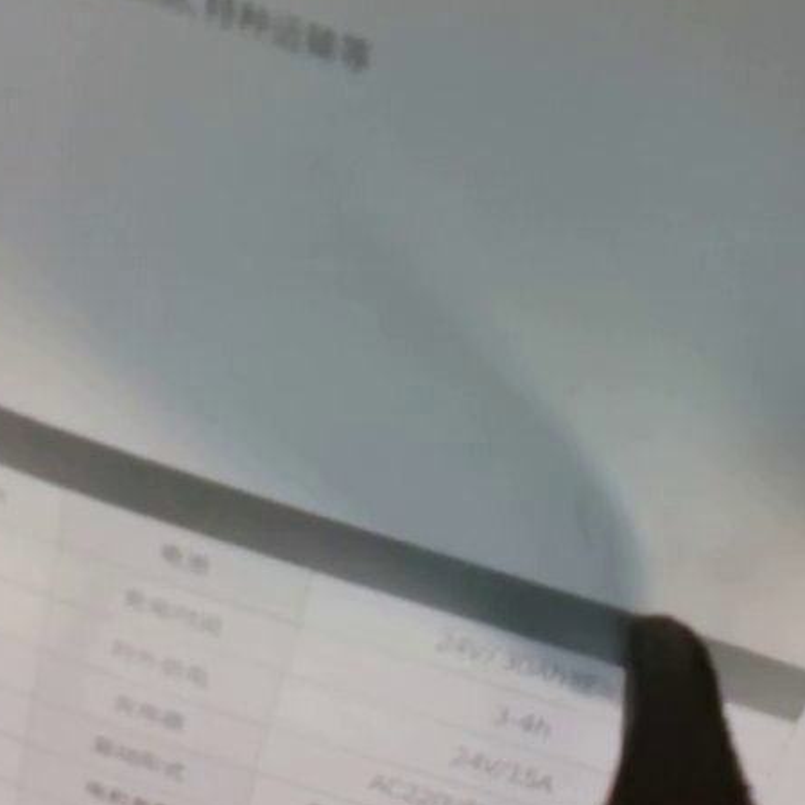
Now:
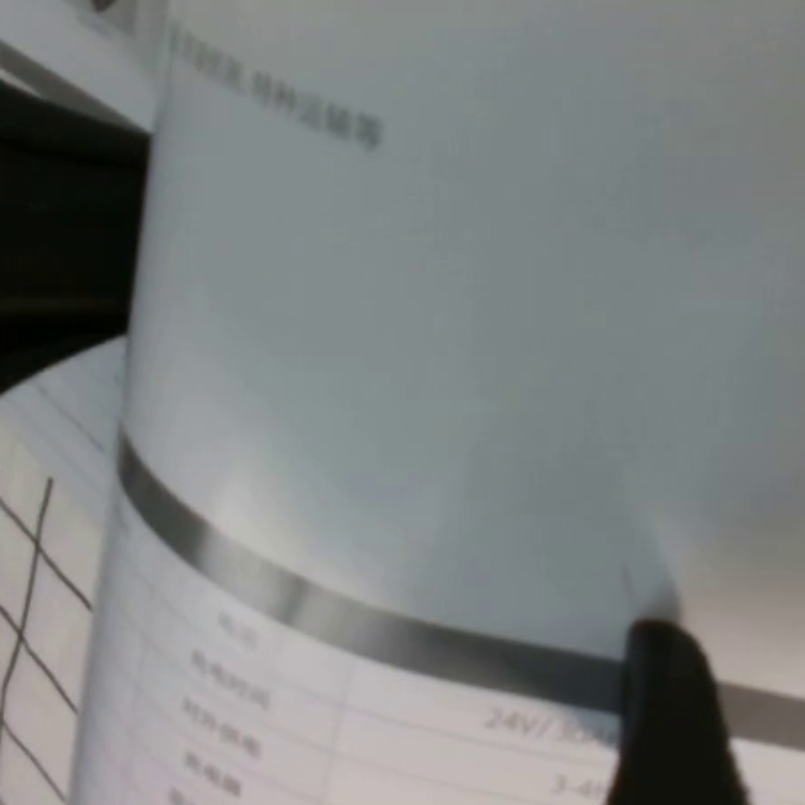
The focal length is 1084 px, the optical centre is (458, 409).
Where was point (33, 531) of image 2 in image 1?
out of view
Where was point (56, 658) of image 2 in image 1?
out of view
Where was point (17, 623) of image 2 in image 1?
out of view
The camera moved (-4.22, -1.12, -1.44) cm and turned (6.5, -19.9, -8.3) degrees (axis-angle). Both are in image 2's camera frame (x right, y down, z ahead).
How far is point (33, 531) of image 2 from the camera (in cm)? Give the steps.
Match in image 1: out of view, so can't triangulate
Depth ≈ 35.0 cm
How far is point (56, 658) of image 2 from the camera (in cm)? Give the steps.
Match in image 1: out of view, so can't triangulate
Depth ≈ 35.6 cm
